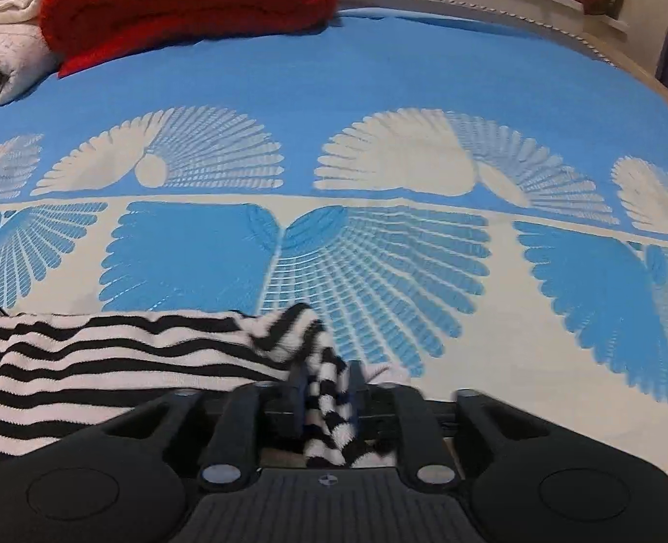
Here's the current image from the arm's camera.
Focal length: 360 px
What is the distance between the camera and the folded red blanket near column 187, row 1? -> Around 18.2 in.
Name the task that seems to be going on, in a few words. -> Handling a striped cloth on a bed
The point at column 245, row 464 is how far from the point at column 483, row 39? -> roughly 30.7 in
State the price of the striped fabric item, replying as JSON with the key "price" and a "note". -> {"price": null, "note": "The price can't be told from the photo."}
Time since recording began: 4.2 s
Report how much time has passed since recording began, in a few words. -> 4.2 s
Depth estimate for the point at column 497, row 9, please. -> That's 31.1 in.
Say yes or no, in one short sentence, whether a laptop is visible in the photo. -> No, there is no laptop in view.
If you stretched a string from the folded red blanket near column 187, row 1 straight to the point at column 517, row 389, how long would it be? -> They're about 27.6 in apart.
